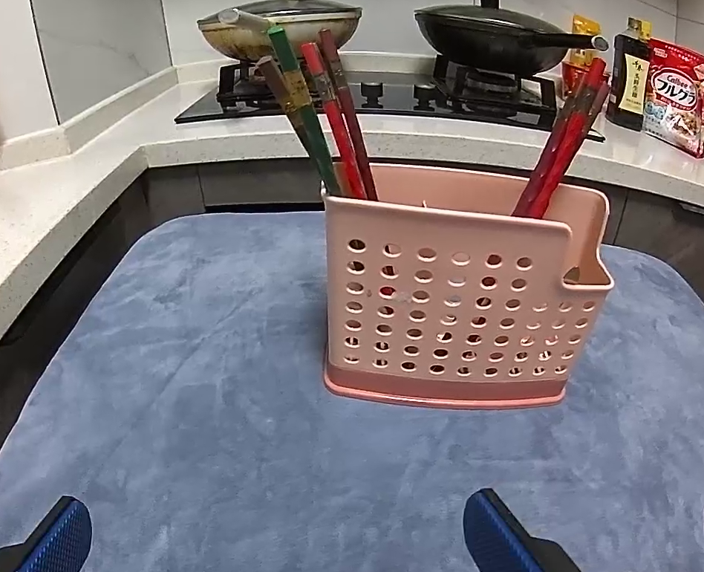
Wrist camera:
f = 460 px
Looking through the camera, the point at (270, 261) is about 44 cm away.
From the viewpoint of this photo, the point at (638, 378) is 34 cm away.
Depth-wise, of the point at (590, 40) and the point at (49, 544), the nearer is the point at (49, 544).
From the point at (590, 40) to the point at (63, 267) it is 72 cm.
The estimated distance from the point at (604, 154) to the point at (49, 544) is 81 cm.
